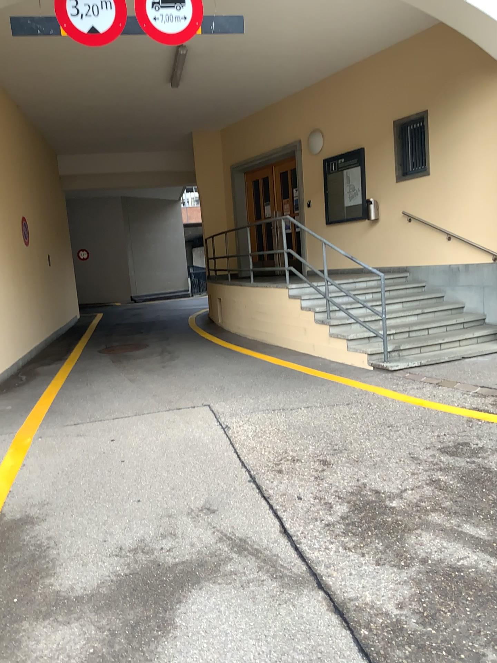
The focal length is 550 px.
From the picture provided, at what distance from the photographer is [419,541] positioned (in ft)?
9.18

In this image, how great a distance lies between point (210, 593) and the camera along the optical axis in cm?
253

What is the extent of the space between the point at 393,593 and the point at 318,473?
1.25 m

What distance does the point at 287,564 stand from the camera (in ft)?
8.82

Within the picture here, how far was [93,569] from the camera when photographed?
2779mm

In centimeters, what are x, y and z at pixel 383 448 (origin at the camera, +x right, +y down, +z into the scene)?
(99, 90, 402)

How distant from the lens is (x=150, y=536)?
305 cm

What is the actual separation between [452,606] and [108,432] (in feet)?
10.4

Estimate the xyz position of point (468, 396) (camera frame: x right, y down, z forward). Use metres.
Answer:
(2.00, 0.65, 4.97)

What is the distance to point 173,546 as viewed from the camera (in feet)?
9.61

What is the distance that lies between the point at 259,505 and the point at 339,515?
489mm

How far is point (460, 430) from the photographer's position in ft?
14.0

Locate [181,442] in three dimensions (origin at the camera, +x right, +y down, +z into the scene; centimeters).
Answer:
(-53, 95, 440)

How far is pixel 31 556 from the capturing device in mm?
2939

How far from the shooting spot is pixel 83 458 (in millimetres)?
4191
